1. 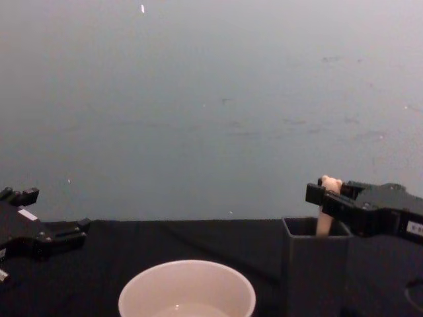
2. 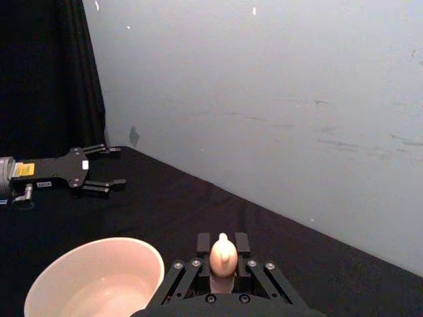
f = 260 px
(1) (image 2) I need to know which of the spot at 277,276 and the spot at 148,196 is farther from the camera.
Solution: The spot at 148,196.
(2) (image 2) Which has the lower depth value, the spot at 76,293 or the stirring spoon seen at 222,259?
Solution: The stirring spoon seen at 222,259.
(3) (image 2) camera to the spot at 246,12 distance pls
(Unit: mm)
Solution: Approx. 448 millimetres.
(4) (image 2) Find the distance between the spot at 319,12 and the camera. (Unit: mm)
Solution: Approx. 364 millimetres.
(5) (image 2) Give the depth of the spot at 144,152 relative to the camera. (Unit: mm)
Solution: Approx. 843 millimetres.
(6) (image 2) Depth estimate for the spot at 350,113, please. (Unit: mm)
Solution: Approx. 372 millimetres.
